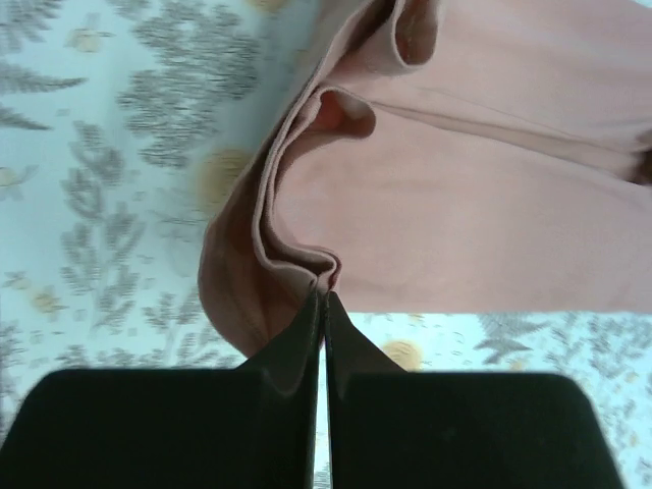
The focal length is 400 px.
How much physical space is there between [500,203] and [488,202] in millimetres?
11

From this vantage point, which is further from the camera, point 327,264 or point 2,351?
point 2,351

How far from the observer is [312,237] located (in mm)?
240

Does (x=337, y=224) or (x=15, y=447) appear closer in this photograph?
(x=15, y=447)

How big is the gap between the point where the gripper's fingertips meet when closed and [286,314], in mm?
16

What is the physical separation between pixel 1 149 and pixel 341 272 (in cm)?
18.3

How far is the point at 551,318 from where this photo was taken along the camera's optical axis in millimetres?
335

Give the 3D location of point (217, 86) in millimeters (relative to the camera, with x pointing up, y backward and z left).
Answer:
(83, -203, 56)

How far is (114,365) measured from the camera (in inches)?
8.71

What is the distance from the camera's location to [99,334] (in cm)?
21.5

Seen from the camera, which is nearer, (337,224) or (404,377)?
(404,377)

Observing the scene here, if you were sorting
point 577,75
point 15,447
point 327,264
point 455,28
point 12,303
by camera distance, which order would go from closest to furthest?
1. point 15,447
2. point 327,264
3. point 12,303
4. point 455,28
5. point 577,75

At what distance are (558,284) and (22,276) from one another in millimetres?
361

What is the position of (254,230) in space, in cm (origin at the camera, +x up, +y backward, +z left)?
(0.7, -15.1, 2.7)

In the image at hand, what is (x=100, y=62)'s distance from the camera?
0.603 ft

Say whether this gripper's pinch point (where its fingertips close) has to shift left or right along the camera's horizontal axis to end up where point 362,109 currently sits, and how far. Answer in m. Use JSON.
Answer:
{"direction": "right", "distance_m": 0.019}

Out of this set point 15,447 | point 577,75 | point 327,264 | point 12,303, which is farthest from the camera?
point 577,75

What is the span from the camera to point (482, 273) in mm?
294

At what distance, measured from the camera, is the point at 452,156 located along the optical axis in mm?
258

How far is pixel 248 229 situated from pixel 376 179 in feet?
0.370

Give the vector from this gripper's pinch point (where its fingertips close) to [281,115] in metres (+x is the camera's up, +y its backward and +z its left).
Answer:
(0.069, 0.000, 0.015)

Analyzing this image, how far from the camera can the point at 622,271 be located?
343mm

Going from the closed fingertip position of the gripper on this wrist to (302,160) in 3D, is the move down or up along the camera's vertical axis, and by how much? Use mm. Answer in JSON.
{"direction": "up", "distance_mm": 69}

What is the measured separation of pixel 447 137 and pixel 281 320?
16.8cm

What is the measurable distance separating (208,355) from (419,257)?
149 millimetres

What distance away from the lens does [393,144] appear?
24.1 cm

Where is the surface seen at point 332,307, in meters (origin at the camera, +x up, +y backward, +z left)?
(-0.018, -0.126, -0.002)
